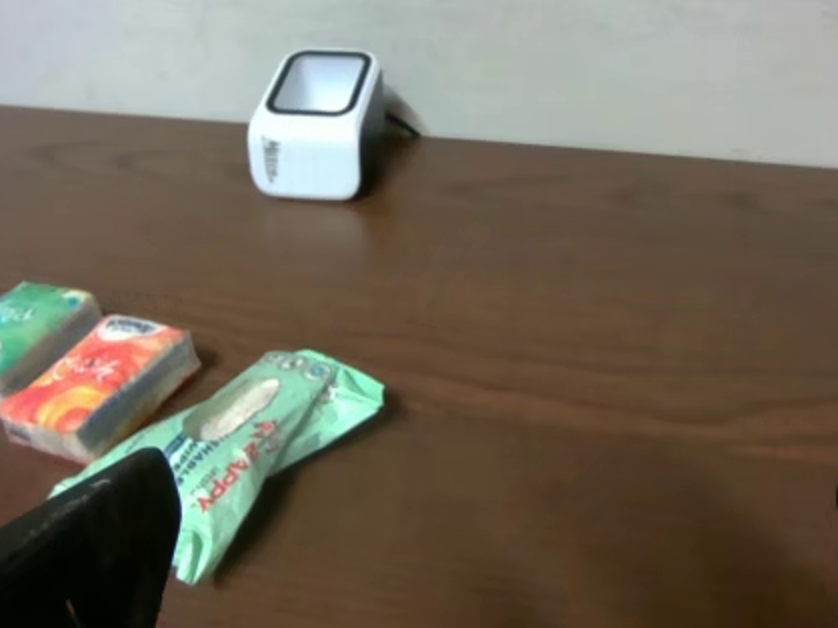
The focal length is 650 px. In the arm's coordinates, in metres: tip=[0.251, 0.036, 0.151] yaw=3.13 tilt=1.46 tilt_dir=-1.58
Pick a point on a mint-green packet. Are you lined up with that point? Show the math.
Mint-green packet: at (299, 399)
Spot straight below the gripper: below the picture
Error right in the picture ≈ -0.091 m
Error up in the picture ≈ 0.156 m
Picture right, in the arm's axes = (cos(yaw), sin(yaw)) = (cos(3.13), sin(3.13)) = (-1.000, 0.012)
Picture up, in the arm's axes = (-sin(yaw), cos(yaw)) = (-0.012, -1.000)
Move = error right × picture right + error up × picture up = -0.091 × (-1.000, 0.012) + 0.156 × (-0.012, -1.000) = (0.089, -0.157) m
Target = tip + move = (0.251, 0.036) + (0.089, -0.157) = (0.340, -0.121) m
Length of the move = √(0.089² + (-0.157)²) = 0.180 m
Lined up (within 0.02 m)? 0.180 ≥ 0.02, so no
